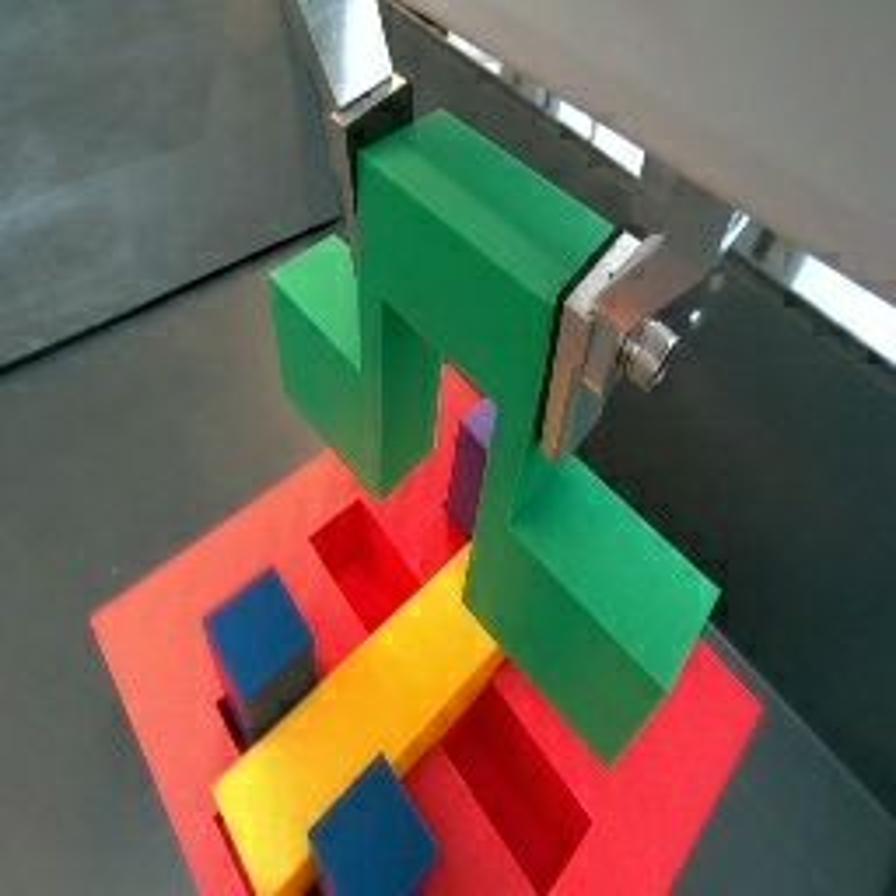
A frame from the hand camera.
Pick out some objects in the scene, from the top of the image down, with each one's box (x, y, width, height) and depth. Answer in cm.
- red board: [91, 374, 669, 522]; 32.0 cm
- purple block: [444, 399, 53, 137]; 26.2 cm
- yellow block: [214, 550, 290, 346]; 22.4 cm
- blue block: [203, 570, 112, 172]; 19.6 cm
- blue block: [308, 756, 133, 140]; 16.8 cm

